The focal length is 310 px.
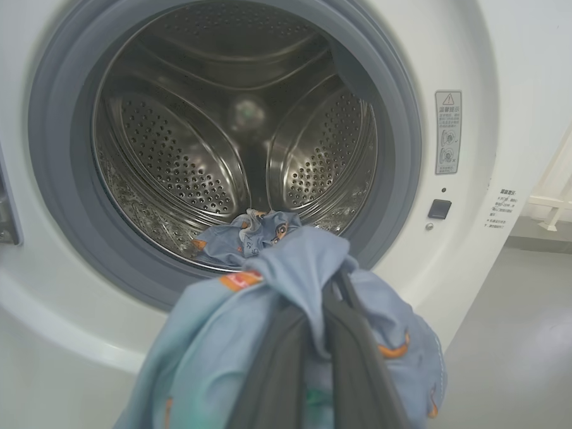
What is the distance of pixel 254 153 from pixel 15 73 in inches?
15.48

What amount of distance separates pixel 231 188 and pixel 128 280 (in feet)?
1.12

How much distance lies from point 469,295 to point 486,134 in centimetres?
19.6

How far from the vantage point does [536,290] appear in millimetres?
932

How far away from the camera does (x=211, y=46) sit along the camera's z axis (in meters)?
0.48

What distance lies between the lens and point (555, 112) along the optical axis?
24.4 cm

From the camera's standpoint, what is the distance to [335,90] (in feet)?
1.74

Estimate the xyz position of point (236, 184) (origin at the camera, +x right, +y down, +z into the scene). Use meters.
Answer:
(-0.094, -0.057, 0.618)

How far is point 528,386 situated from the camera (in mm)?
617

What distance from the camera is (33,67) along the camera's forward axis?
8.36 inches

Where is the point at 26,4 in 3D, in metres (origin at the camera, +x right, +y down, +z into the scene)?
(-0.160, -0.129, 0.194)

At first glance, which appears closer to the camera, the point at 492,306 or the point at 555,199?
the point at 492,306

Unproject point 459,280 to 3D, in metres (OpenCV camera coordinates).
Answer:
(0.198, 0.076, 0.331)

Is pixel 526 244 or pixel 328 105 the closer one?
pixel 328 105

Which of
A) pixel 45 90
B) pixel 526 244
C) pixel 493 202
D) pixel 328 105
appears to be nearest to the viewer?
pixel 45 90

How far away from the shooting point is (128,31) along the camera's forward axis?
0.21 m

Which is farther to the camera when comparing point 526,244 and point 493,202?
point 526,244

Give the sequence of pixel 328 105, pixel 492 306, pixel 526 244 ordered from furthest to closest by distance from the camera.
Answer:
pixel 526 244, pixel 492 306, pixel 328 105

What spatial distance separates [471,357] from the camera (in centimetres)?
67.6

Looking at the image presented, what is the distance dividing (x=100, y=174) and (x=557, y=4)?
423 millimetres

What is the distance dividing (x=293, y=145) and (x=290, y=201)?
0.12 metres

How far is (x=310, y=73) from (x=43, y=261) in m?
0.43

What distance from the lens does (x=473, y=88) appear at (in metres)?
0.24
